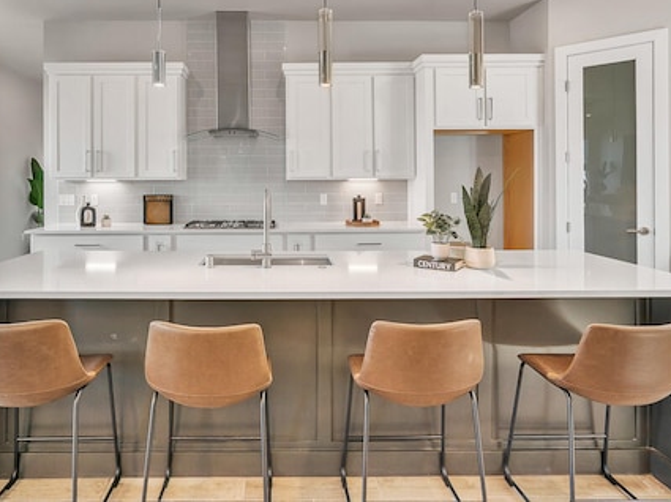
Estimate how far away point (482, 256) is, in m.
2.63
